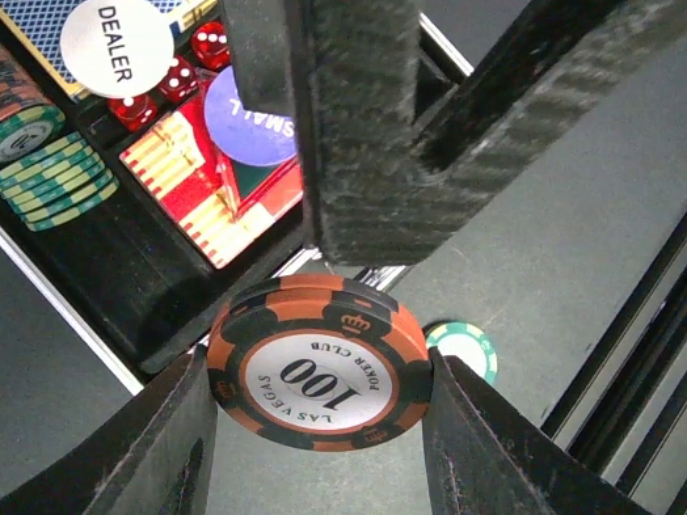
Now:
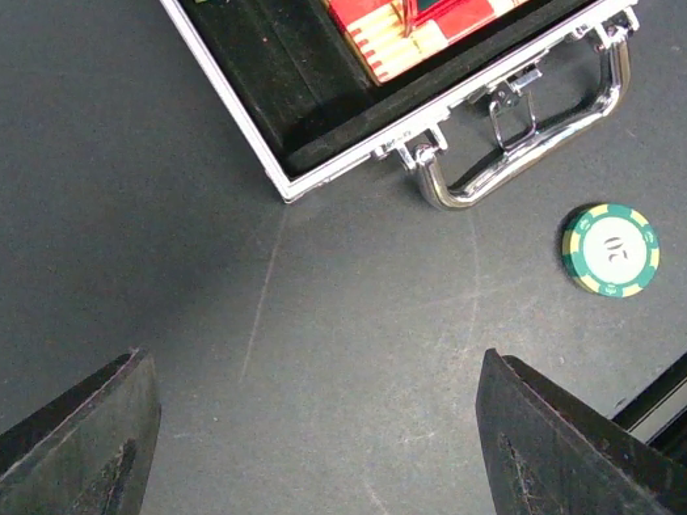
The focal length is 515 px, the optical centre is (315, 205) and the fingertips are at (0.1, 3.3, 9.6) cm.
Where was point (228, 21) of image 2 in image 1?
[63, 241]
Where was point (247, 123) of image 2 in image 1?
[94, 344]
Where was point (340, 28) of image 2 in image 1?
[173, 222]
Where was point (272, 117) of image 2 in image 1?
[123, 318]
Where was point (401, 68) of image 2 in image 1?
[236, 252]
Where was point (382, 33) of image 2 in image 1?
[212, 223]
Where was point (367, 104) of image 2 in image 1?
[211, 289]
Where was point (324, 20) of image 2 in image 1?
[157, 216]
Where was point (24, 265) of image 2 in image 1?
out of view
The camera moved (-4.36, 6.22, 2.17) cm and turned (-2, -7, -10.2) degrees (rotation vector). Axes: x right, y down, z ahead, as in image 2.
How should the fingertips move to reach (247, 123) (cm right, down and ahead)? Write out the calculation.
Match in image 1: (94, 344)
Lens distortion: small
Without the rotation = (94, 344) rotated by (2, 7, 10.2) degrees = (148, 286)
Disparity in y = 286 - 123 = 163 px
Pixels from centre = 286 - 205 = 81 px
Depth = (focal length * move down - pixels from centre * move ahead) / disparity = (515 * 6.22 - 81 * 2.17) / 163 = (3203.3 - 175.77) / 163 = 3027.53 / 163 = 18.6 cm
Right of the camera = (x - centre x) * depth / focal length = (247 - 315) * 18.6 / 515 = -2.5 cm
Down from the camera = (y - centre y) * depth / focal length = (123 - 205) * 18.6 / 515 = -3.0 cm
From the fingertips = (right, down, depth) - fingertips = (-2.5, -3.0, 18.6) - (0.1, 3.3, 9.6) = (-2.6, -6.3, 9.0) cm
If I closed now, would that point be between the fingertips? no
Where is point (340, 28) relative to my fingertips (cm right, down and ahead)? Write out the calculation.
Match in image 1: (173, 222)
Lens distortion: small
Without the rotation = (173, 222) rotated by (2, 7, 10.2) degrees = (239, 185)
Disparity in y = 185 - 28 = 157 px
Pixels from centre = 185 - 205 = -20 px
Depth = (focal length * move down - pixels from centre * move ahead) / disparity = (515 * 6.22 - (-20) * 2.17) / 157 = (3203.3 - (-43.4)) / 157 = 3246.7 / 157 = 20.7 cm
Right of the camera = (x - centre x) * depth / focal length = (340 - 315) * 20.7 / 515 = 1.0 cm
Down from the camera = (y - centre y) * depth / focal length = (28 - 205) * 20.7 / 515 = -7.1 cm
From the fingertips = (right, down, depth) - fingertips = (1.0, -7.1, 20.7) - (0.1, 3.3, 9.6) = (0.9, -10.4, 11.1) cm
If I closed now, would that point be between the fingertips? no
